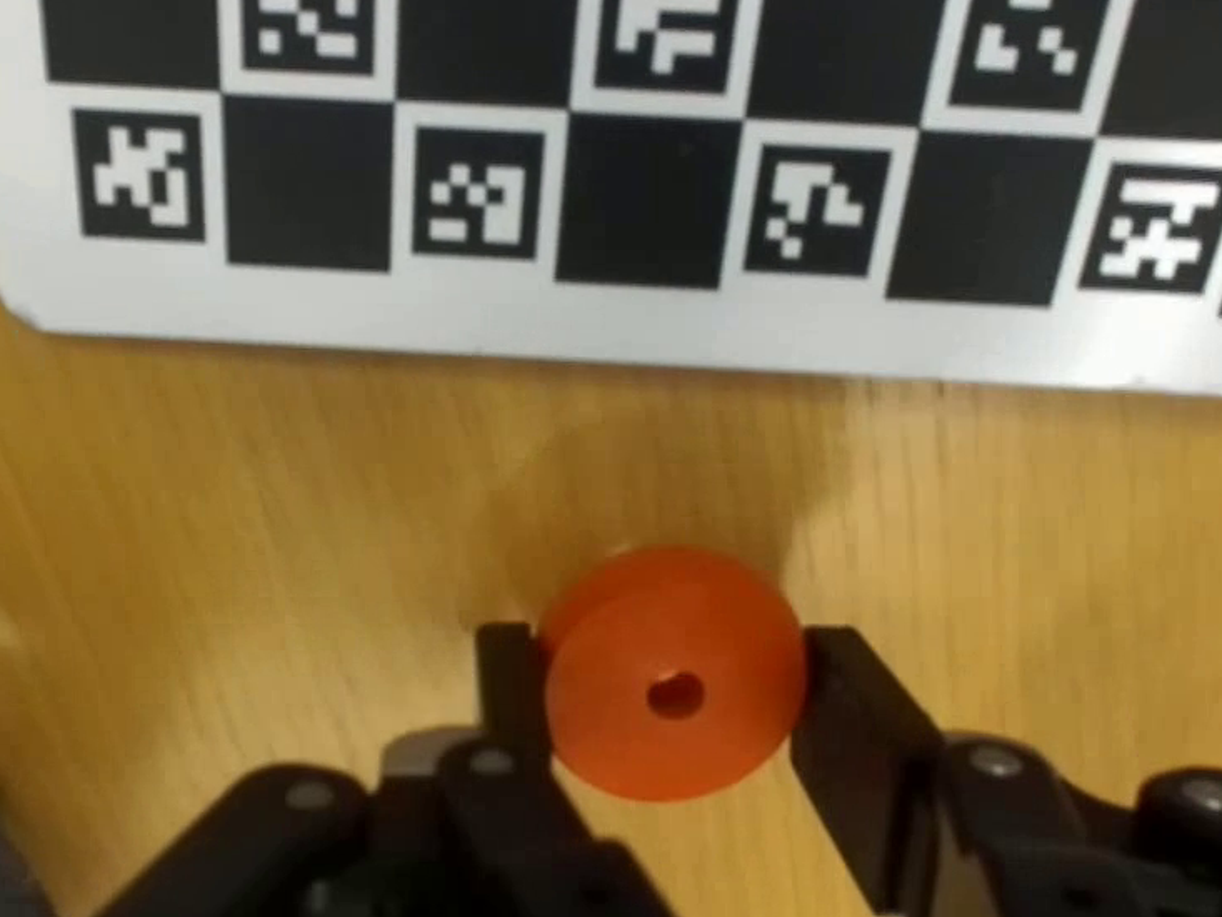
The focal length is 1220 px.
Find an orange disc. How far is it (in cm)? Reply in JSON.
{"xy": [671, 632], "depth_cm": 15.7}
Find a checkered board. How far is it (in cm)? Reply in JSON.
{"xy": [1041, 157], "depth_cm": 14.1}
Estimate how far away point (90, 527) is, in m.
0.175
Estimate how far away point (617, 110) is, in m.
0.141
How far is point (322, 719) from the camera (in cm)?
19.0
